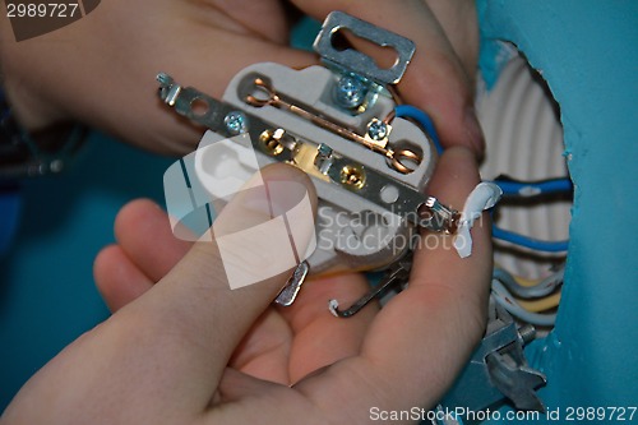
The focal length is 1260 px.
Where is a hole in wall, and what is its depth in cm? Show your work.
Pixel: (526, 160)
Opposite edges: (513, 47), (536, 277)
Span in the image = sqrt((536 - 513)^2 + (277 - 47)^2) = 231 px
Actual span: about 5.5 cm
Distance from the camera = focal length * actual span / span in the image = 1260 * 5.5 / 231 = 30.0 cm
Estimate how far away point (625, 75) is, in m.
0.249
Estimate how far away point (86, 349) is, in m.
0.224
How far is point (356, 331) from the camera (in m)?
0.261
